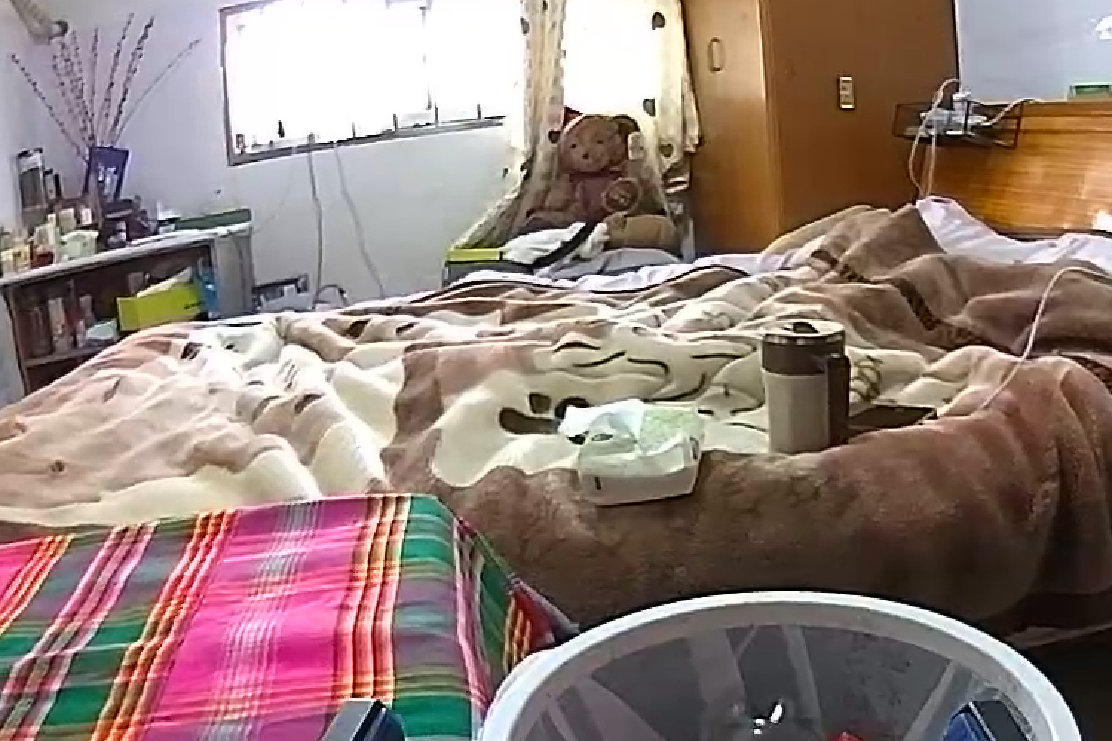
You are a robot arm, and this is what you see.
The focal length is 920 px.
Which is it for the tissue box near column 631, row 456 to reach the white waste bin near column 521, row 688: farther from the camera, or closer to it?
closer
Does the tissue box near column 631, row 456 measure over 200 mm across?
no
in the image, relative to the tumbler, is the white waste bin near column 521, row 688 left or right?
left
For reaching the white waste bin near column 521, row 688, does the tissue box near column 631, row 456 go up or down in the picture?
down
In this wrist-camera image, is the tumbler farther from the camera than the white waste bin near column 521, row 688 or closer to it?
farther
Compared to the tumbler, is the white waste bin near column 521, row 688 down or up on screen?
down
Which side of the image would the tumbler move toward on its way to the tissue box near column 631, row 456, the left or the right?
left
